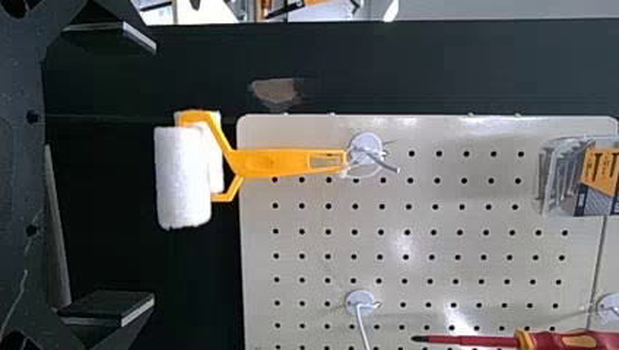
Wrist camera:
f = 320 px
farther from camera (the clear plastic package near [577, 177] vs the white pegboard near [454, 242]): white pegboard
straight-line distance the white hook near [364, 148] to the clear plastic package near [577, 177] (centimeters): 18
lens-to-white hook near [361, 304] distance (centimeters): 36
